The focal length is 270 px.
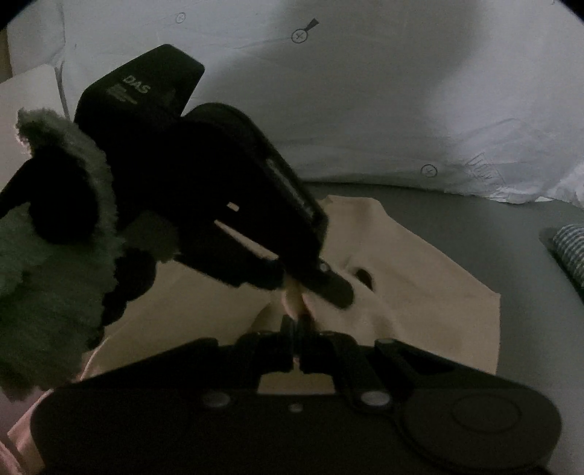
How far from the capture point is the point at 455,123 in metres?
0.319

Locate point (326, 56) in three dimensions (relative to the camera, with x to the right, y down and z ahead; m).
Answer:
(0.039, -0.269, 0.298)

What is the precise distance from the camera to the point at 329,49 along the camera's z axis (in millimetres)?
289

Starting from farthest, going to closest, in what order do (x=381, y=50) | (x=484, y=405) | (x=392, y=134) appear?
(x=392, y=134) > (x=381, y=50) > (x=484, y=405)

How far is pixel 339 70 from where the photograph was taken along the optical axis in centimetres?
31.0

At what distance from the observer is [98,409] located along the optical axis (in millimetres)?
42

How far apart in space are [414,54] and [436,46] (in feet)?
0.113

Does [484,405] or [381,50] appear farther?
[381,50]

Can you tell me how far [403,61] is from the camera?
269mm

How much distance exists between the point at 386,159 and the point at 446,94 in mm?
151

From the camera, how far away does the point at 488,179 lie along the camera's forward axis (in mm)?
369

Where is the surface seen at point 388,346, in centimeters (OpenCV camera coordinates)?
(3.1, 3.1, 8.5)

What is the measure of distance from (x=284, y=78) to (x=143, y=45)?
33.8cm

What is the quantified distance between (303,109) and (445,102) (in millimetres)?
215

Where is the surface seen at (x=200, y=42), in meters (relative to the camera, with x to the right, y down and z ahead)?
(-0.164, -0.352, 0.331)

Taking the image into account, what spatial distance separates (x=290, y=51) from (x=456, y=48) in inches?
8.95

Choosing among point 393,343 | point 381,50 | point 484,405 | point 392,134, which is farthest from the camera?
point 392,134

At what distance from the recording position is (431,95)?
0.297 m

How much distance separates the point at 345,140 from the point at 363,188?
0.092 meters

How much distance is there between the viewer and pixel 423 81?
0.932 feet

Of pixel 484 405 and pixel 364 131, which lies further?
pixel 364 131

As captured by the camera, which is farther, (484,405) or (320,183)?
(320,183)

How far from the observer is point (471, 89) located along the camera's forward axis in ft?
0.856
